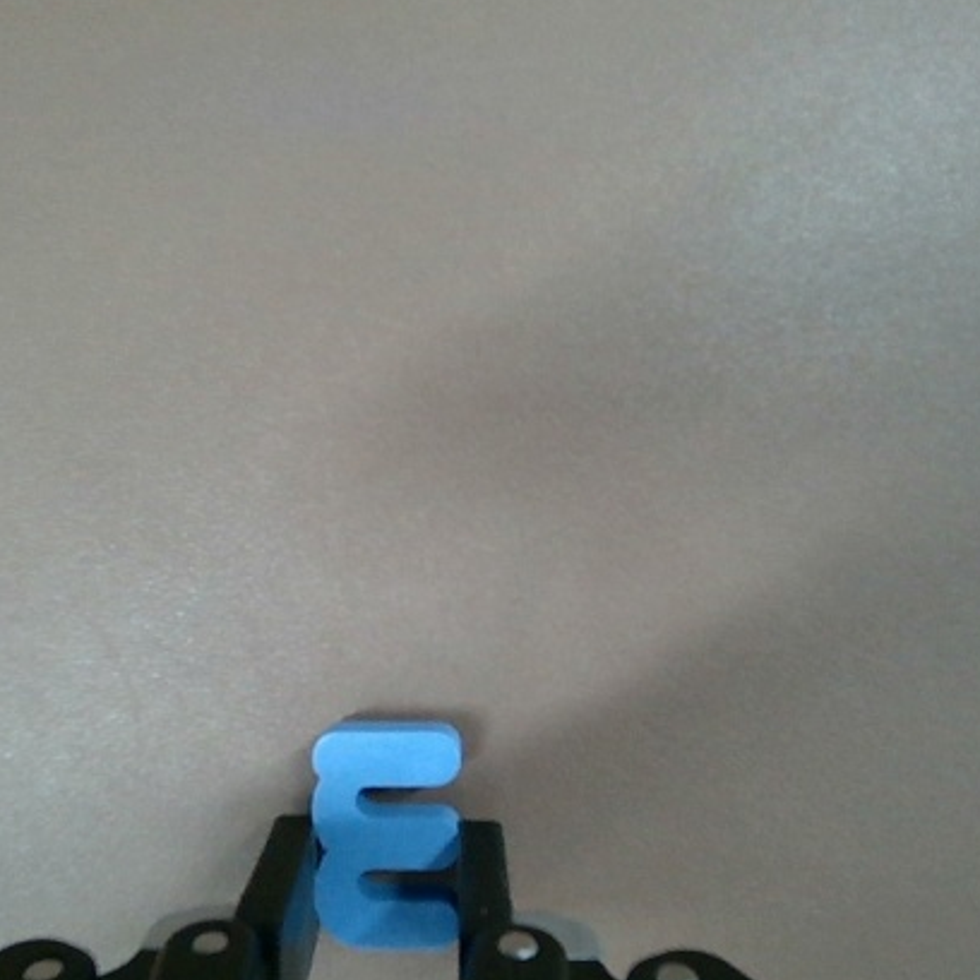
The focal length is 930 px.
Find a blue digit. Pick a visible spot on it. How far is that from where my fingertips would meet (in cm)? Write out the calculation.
Where the fingertips would meet: at (386, 900), depth ≈ 16.4 cm
Blue digit: at (371, 837), depth ≈ 14.9 cm
Ahead = object depth − fingertip depth = 14.9 − 16.4 = -1.5 cm
Right of the fingertips ≈ -0.1 cm
Down from the fingertips ≈ -1.6 cm
Straight-line distance = √(ahead² + right² + down²) = √((-1.5)² + (-0.1)² + (-1.6)²) = 2.2 cm
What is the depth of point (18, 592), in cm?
16.6
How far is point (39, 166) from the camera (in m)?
0.16
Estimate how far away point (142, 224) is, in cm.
16.3
